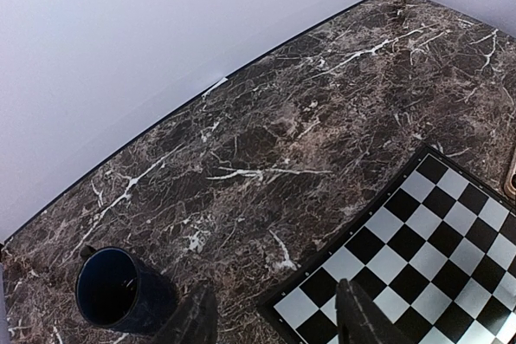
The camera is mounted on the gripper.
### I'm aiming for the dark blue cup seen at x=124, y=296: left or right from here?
left

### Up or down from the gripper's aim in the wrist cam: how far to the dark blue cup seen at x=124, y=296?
down 21 centimeters

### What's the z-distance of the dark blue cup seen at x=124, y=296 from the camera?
30 centimeters

